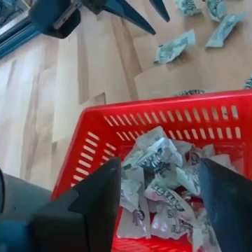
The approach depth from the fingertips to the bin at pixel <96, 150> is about 3.9 inches.
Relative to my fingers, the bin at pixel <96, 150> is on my left.
